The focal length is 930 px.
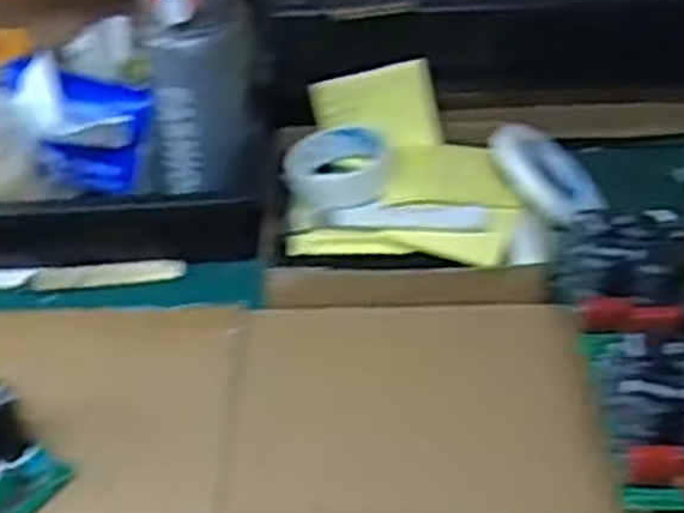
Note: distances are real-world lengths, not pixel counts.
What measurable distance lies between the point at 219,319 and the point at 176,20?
0.740 ft

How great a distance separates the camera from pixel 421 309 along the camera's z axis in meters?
0.692

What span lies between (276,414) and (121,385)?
11.8 centimetres

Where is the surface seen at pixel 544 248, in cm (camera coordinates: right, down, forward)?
(16.0, -0.6, 74.8)

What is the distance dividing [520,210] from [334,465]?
0.289 metres

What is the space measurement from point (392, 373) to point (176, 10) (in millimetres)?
304

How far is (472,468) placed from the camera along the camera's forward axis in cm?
58.2

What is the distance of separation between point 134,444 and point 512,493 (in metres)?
0.245

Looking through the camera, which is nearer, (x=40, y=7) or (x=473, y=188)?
(x=473, y=188)

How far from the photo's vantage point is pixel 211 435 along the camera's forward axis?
0.616 m

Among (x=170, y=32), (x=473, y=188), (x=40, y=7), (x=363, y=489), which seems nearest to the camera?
(x=363, y=489)

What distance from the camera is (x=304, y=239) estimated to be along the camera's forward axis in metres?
0.767

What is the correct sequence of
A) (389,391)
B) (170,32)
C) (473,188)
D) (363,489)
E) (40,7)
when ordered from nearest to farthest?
(363,489) < (389,391) < (170,32) < (473,188) < (40,7)

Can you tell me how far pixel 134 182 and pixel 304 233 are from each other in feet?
0.494

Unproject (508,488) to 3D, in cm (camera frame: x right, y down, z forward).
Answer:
(10.1, 14.0, 57.0)

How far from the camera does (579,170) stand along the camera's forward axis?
0.827 meters

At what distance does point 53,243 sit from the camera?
79.3 centimetres

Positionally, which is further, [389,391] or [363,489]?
[389,391]

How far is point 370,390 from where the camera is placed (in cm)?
63.3

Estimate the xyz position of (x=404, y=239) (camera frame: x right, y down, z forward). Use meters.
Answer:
(0.051, -0.014, 0.765)

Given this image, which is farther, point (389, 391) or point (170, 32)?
point (170, 32)

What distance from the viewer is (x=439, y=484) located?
57.2 centimetres

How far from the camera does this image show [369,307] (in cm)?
69.5
